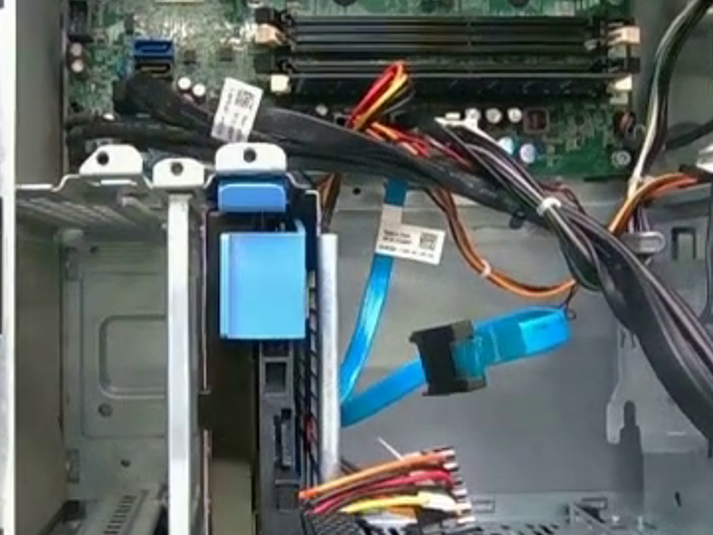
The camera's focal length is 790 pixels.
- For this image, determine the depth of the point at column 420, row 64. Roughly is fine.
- Around 34 centimetres.
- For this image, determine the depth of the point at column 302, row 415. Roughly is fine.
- Around 20 centimetres.
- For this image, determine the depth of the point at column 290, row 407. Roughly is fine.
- Around 20 centimetres.
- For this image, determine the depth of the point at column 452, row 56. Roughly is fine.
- Around 34 centimetres.
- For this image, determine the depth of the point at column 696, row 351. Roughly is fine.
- Around 26 centimetres.
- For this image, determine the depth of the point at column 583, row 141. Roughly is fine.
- Around 35 centimetres.
